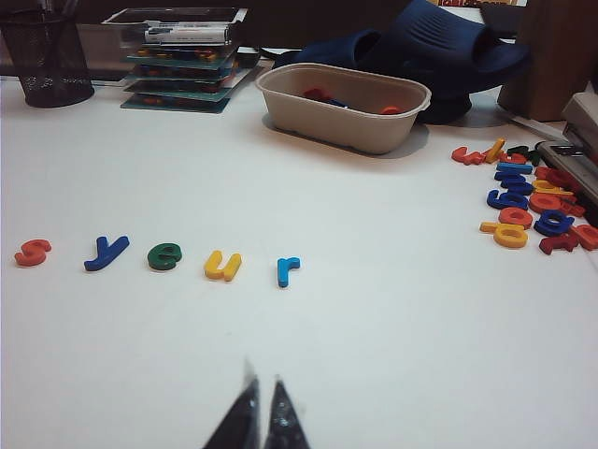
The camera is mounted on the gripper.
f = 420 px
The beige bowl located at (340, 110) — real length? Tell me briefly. It's about 164mm long.
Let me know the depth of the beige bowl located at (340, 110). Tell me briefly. 417mm, roughly.
